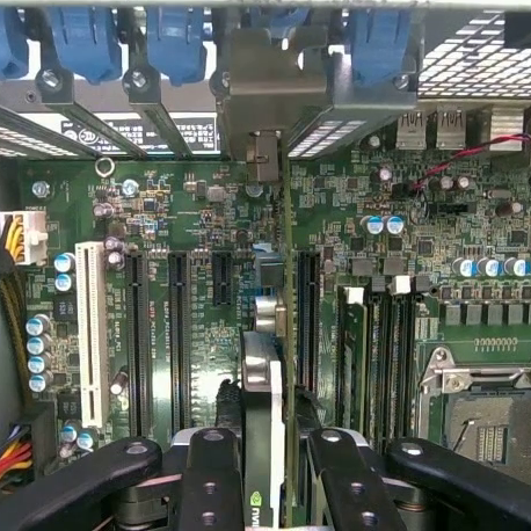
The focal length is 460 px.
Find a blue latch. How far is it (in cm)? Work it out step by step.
Location: (89, 38)
Edge pixels: (56, 49), (115, 35)
Size in the image = sqrt((115 - 56)**2 + (49 - 35)**2) = 61 px
Actual size ~ 1.2 cm
Depth = focal length * actual size / size in the image = 460 * 1.2 / 61 = 9.0 cm
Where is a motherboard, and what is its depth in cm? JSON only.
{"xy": [426, 208], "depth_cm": 21.7}
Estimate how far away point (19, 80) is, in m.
0.105
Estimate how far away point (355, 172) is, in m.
0.217
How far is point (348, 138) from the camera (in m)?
0.154
